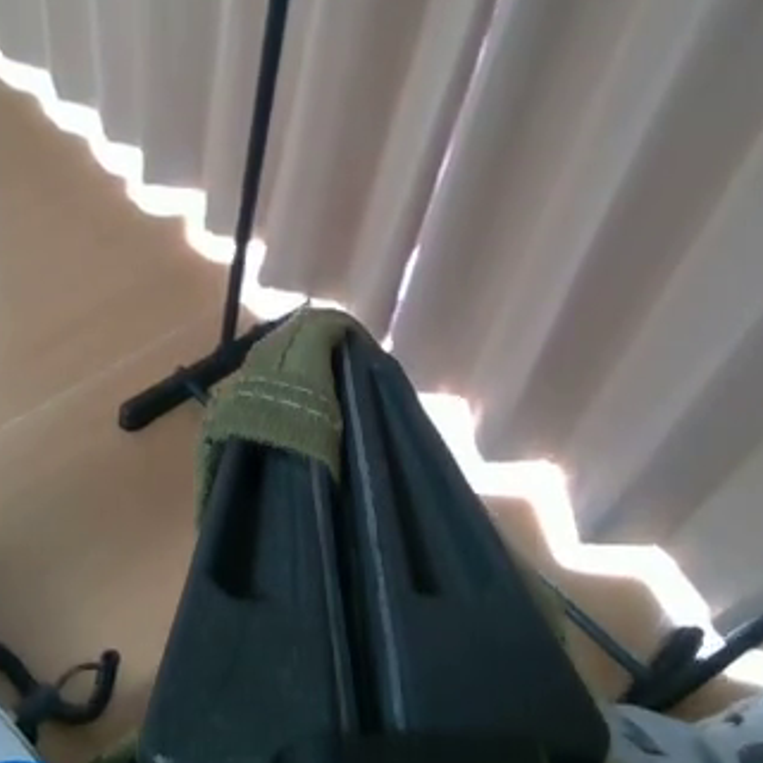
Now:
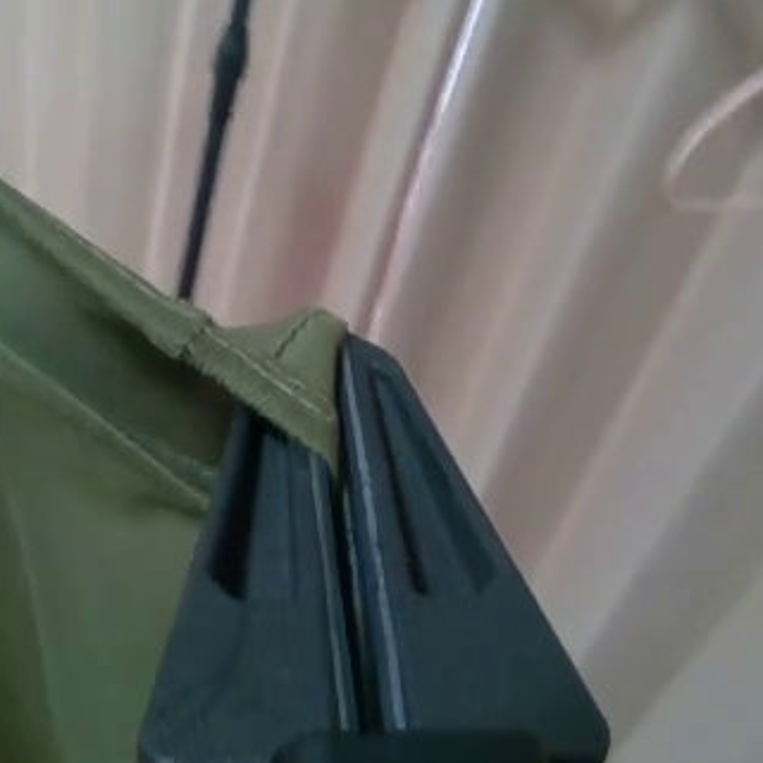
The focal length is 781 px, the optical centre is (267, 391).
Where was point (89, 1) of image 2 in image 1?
out of view
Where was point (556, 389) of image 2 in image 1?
[698, 131]
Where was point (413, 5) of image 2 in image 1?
out of view
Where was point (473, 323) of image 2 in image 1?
[607, 58]
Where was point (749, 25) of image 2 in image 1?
out of view
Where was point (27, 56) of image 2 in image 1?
out of view
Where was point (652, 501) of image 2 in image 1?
out of view
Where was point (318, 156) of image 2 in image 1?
out of view
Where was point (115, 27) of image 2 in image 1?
out of view
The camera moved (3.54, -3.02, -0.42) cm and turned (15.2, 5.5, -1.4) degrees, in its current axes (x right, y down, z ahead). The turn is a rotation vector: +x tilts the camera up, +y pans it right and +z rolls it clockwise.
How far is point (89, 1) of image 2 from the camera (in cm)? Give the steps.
In image 1: out of view, so can't triangulate
Estimated depth ≈ 97.2 cm
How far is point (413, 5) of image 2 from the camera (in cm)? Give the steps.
In image 1: out of view, so can't triangulate
Estimated depth ≈ 74.4 cm
